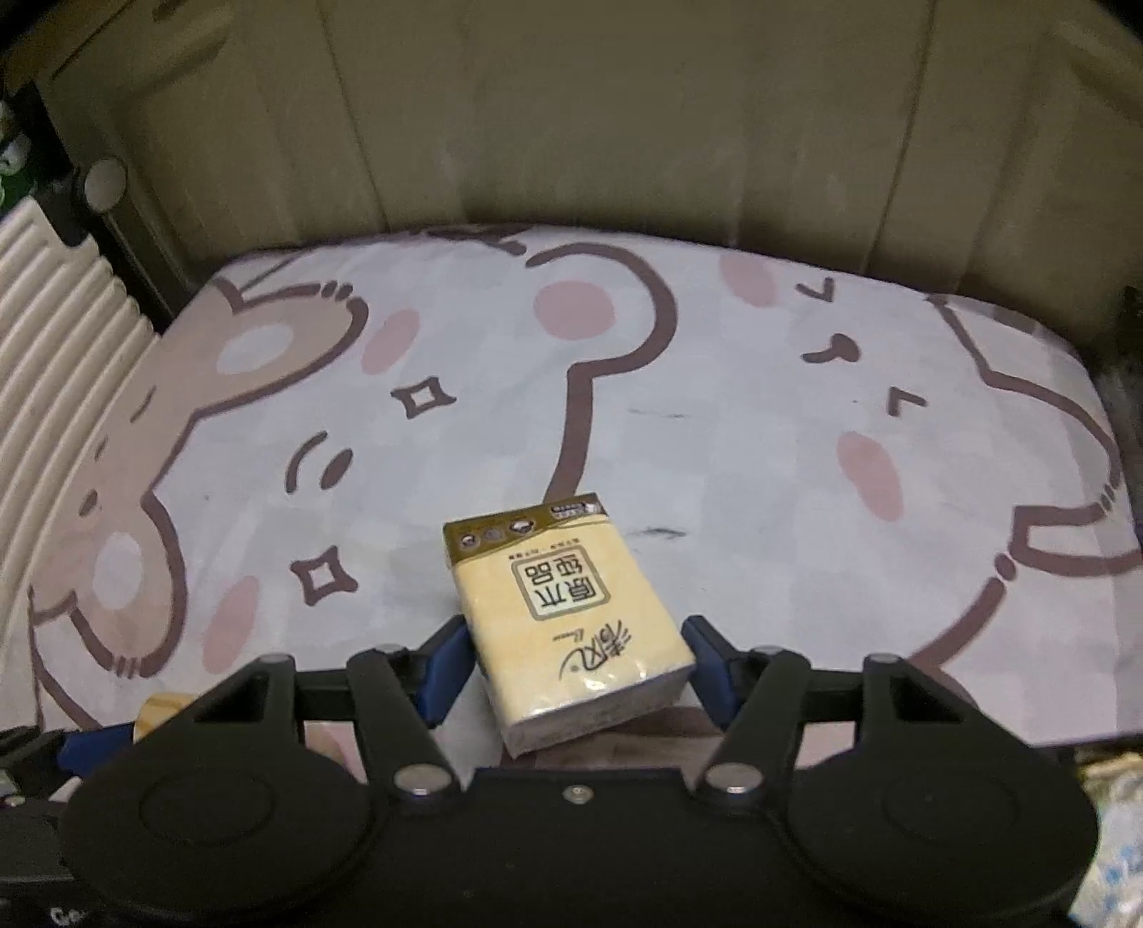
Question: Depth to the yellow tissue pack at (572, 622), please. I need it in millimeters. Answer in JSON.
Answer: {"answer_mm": 129}

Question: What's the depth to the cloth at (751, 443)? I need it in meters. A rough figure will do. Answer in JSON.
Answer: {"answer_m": 0.23}

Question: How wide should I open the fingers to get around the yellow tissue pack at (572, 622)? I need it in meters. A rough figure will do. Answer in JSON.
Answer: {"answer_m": 0.05}

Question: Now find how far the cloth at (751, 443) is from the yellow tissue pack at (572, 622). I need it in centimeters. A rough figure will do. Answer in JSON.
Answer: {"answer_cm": 14}

